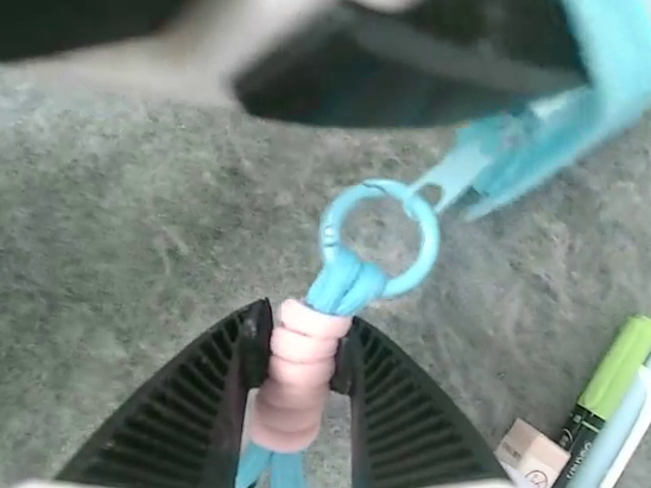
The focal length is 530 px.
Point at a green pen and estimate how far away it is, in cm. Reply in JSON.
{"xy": [611, 376], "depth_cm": 19.5}
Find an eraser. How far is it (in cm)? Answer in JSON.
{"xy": [533, 451], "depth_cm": 18.7}
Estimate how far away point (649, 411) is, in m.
0.20
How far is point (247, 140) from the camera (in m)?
0.19
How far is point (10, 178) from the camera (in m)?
0.18
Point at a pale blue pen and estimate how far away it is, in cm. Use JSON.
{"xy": [626, 433], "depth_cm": 19.5}
